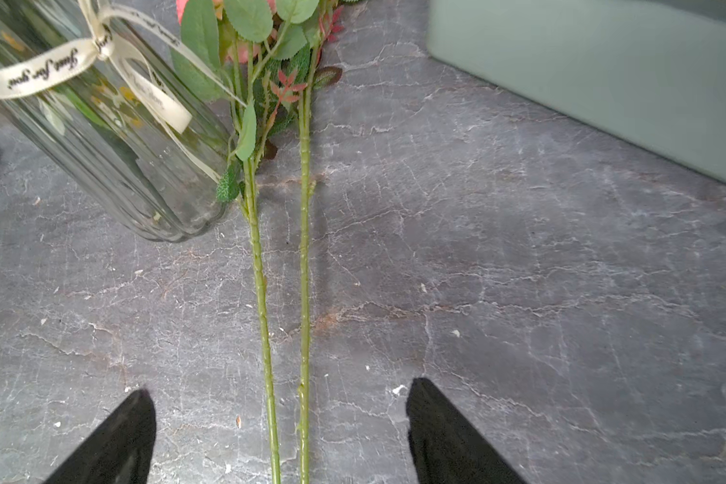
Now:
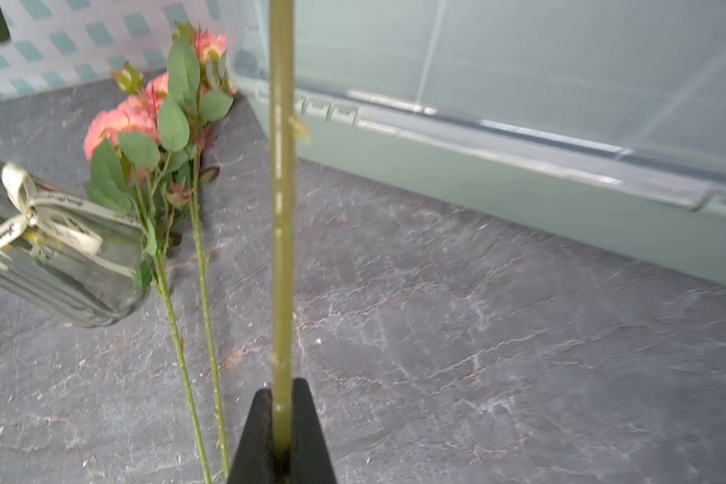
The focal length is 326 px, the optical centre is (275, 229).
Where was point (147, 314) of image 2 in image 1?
[222, 236]
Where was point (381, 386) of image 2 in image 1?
[549, 424]
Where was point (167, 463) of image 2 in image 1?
[223, 424]
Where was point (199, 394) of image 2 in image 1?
[275, 353]
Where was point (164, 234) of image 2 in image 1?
[259, 138]
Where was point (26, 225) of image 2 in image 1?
[95, 59]
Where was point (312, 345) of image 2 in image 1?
[445, 336]
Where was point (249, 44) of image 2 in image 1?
out of view
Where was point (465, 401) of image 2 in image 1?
out of view
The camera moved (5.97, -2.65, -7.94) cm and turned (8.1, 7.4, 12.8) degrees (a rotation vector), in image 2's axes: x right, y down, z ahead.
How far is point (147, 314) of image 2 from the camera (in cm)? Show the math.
In image 1: (222, 236)
Lens distortion: small
Corrected for the turn = (222, 236) rotated by (-8.1, -7.4, -12.8) degrees = (185, 300)
Parallax in x = 185 - 147 = 38 px
Pixels from centre = 185 - 275 = -90 px
Depth = (focal length * move right - pixels from centre * move ahead) / parallax = (326 * 5.97 - (-90) * (-7.94)) / 38 = (1946.22 - 714.6) / 38 = 1231.62 / 38 = 32.4 cm
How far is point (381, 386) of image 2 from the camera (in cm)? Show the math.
In image 1: (549, 424)
Lens distortion: small, but non-square pixels can throw off triangulation
Depth by eye: about 25.9 cm
